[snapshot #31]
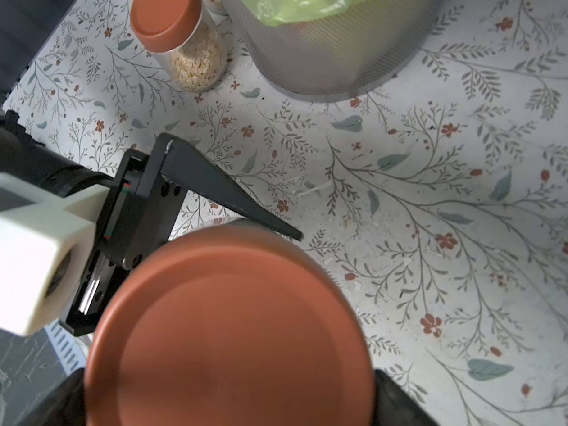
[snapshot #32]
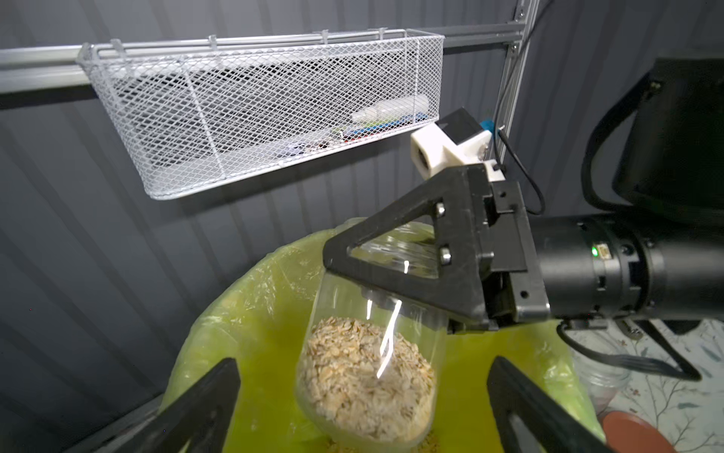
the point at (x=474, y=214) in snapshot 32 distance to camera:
12 cm.
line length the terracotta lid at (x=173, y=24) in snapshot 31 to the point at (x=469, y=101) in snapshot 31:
31 cm.
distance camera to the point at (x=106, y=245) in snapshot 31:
15 cm.
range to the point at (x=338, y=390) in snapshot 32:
12 cm.
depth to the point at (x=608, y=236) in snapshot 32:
12 cm.
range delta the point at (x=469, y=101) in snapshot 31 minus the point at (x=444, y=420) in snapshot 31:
5 cm.
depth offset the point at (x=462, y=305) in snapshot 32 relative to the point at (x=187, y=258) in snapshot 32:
-29 cm.
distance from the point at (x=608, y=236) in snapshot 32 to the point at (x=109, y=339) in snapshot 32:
58 cm.
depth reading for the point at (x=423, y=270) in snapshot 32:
12 cm.
